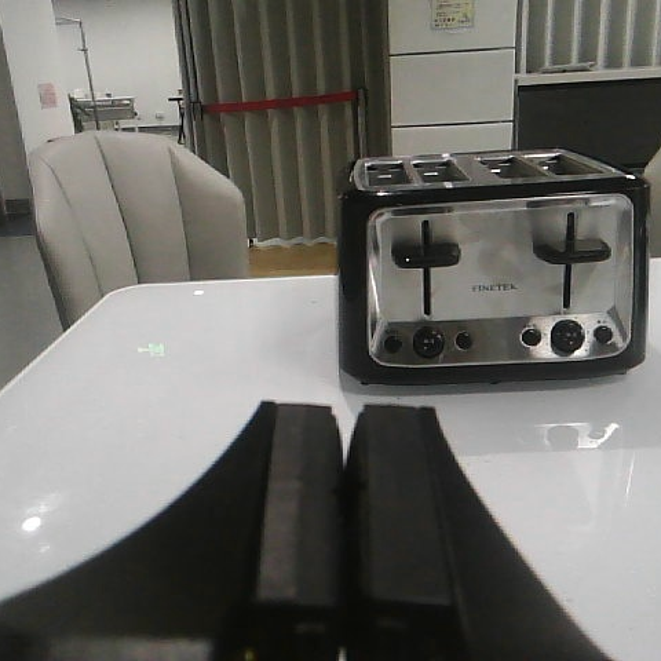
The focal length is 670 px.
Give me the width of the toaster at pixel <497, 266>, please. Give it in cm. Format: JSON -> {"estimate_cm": 25.0}
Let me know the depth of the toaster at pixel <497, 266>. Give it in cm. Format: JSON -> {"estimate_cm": 54.7}
